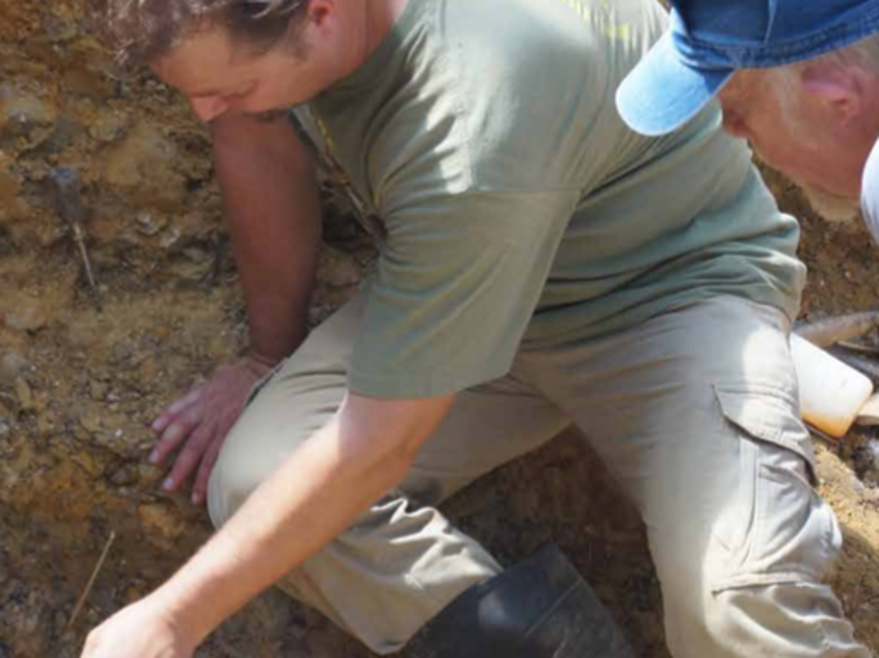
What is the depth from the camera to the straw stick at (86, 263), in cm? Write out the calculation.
Edges: (74, 221), (100, 307)
True size parallel to the image plane ≈ 18.3 cm
Apparent size = √((100 - 74)² + (307 - 221)²) = 90 px
Focal length ≈ 1660 px
Distance = focal length · true size / apparent size = 1660 · 18.3 / 90 = 337.5 cm
